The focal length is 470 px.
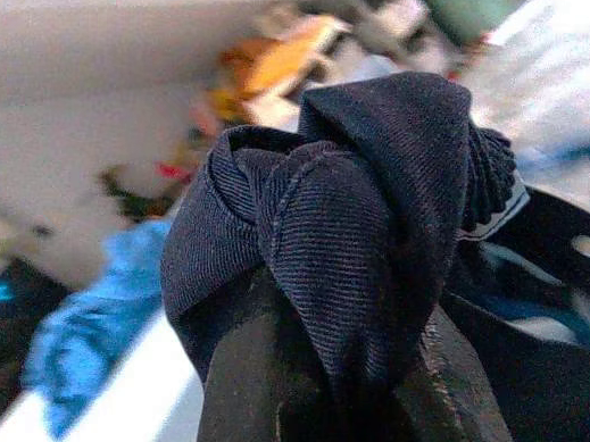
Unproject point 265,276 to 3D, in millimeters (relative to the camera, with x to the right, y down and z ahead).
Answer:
(-5, 9, 75)

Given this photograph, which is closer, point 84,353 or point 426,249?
point 426,249

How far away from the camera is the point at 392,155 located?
6.9 cm

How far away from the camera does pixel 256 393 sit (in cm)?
5.7

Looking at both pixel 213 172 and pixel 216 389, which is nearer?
pixel 216 389

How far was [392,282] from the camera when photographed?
61 millimetres

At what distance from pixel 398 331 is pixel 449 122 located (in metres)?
0.036

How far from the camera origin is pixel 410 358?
61 mm

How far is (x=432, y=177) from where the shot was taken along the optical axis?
0.068 metres

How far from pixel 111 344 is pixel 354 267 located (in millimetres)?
636

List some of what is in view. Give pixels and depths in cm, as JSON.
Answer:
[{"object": "ribbed navy cloth", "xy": [366, 236], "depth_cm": 6.0}]

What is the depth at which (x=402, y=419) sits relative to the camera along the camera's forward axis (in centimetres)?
5.9

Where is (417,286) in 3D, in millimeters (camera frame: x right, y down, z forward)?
(17, 9, 63)

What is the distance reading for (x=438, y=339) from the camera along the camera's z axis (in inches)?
2.52

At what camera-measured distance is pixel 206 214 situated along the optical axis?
8.5cm

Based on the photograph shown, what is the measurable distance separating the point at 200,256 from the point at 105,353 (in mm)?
597

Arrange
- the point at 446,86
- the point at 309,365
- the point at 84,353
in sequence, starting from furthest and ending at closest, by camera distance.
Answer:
the point at 84,353 → the point at 446,86 → the point at 309,365

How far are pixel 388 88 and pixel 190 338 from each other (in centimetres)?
6.5
